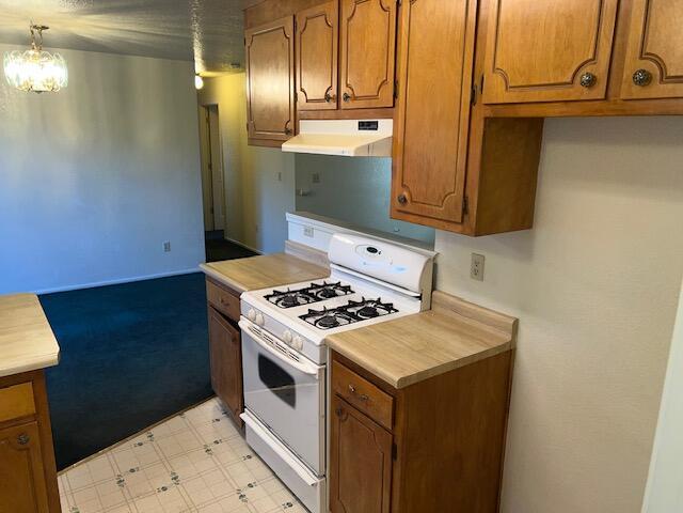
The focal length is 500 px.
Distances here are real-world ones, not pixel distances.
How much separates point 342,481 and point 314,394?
0.37m

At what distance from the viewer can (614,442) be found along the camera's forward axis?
174 cm

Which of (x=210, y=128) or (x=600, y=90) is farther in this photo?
(x=210, y=128)

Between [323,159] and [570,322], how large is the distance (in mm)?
2233

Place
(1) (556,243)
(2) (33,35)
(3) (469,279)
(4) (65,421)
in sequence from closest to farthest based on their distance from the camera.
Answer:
(1) (556,243) < (3) (469,279) < (4) (65,421) < (2) (33,35)

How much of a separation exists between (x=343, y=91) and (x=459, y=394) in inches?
56.5

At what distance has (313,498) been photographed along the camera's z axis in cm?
227

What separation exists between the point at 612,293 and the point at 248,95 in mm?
2389

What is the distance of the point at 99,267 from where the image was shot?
5586 millimetres

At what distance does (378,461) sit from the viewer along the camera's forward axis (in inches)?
72.8

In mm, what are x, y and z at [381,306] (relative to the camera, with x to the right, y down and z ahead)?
(191, 237, 2396)

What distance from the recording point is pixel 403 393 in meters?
1.72

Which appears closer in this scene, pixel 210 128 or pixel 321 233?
pixel 321 233

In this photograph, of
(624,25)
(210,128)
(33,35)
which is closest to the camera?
(624,25)

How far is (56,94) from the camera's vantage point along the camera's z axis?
5047mm

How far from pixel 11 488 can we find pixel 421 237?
84.4 inches

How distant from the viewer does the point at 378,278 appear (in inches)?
97.1

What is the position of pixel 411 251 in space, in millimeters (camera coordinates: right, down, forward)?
(324, -22, 2326)

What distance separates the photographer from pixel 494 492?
7.00 feet

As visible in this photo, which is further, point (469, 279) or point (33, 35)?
point (33, 35)

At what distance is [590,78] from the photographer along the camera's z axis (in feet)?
4.41

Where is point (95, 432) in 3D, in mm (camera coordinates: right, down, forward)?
(-1446, 1032, 2947)

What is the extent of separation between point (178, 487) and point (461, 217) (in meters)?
1.96
